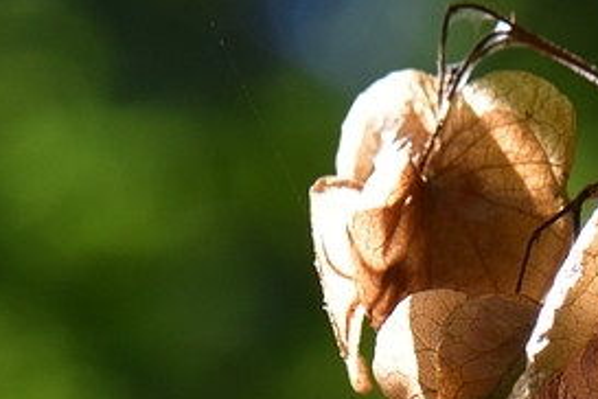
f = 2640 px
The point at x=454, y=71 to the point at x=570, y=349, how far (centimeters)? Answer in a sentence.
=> The actual distance between the point at x=454, y=71 and the point at x=570, y=349 is close to 6.0 centimeters.
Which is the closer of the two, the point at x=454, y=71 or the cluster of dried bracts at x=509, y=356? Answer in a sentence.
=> Comparing the point at x=454, y=71 and the cluster of dried bracts at x=509, y=356, the smaller distance from the camera belongs to the cluster of dried bracts at x=509, y=356.
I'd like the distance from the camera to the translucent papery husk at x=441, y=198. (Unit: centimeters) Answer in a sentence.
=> From where the picture was taken, the translucent papery husk at x=441, y=198 is about 29.4 centimeters away.
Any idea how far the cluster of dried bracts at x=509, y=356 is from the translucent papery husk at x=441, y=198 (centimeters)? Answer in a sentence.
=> A straight line from the cluster of dried bracts at x=509, y=356 to the translucent papery husk at x=441, y=198 would be 3.2 centimeters long.
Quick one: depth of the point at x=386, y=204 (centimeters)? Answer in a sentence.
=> Judging by eye, the point at x=386, y=204 is 29.4 centimeters from the camera.
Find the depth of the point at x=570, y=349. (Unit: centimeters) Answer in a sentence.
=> In this image, the depth of the point at x=570, y=349 is roughly 26.5 centimeters.
